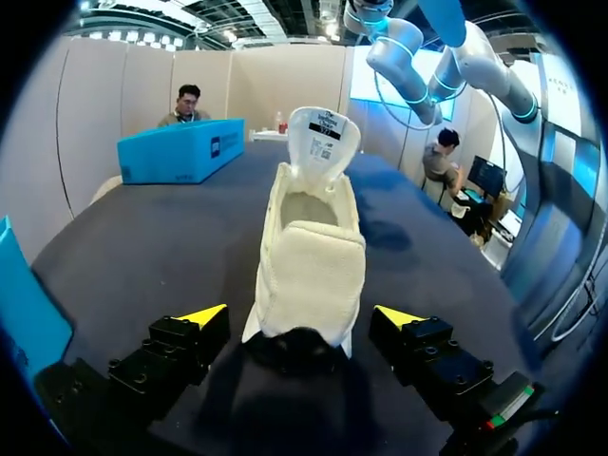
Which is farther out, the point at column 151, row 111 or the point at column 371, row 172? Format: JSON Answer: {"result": "point at column 151, row 111"}
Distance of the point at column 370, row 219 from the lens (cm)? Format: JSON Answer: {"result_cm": 35.6}
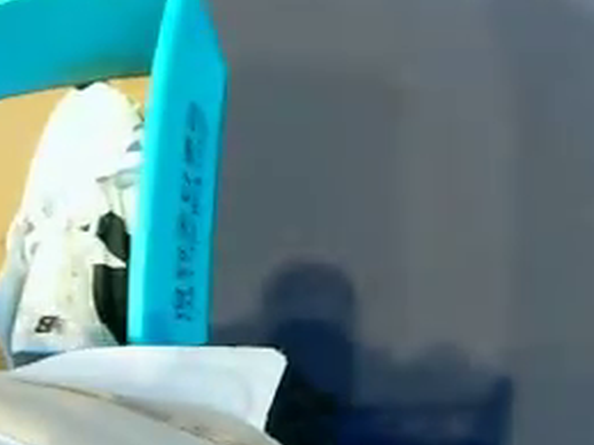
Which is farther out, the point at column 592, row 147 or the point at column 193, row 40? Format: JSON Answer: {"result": "point at column 592, row 147"}
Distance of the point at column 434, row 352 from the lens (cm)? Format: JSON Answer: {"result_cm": 34.3}
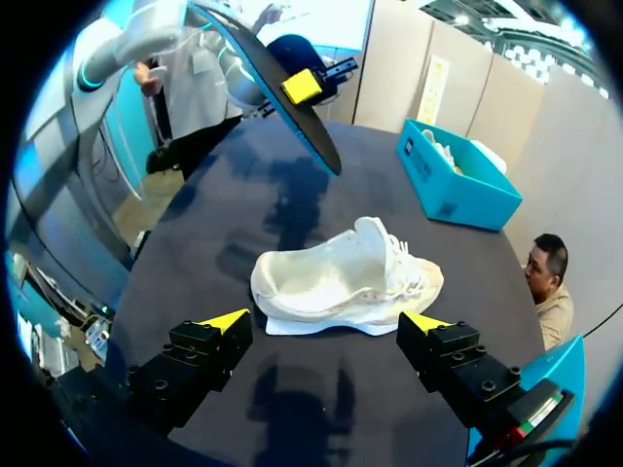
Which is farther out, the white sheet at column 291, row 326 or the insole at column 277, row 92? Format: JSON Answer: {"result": "white sheet"}
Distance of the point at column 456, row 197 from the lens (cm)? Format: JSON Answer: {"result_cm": 39.6}
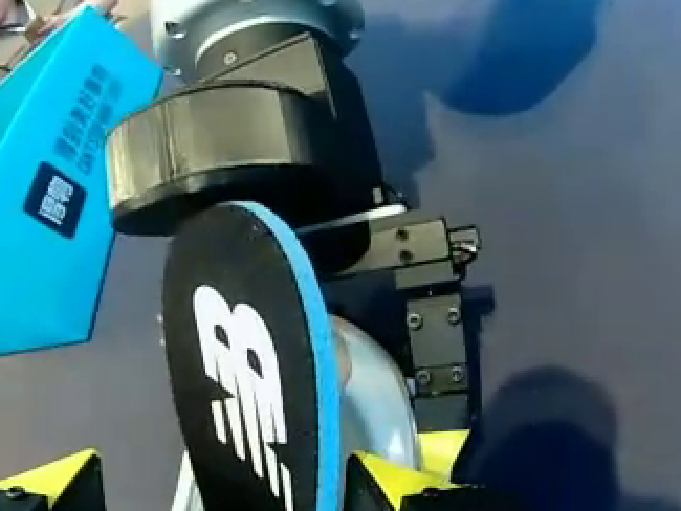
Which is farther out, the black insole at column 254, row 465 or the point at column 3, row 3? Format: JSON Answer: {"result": "point at column 3, row 3"}
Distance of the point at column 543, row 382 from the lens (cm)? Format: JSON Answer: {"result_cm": 18.8}
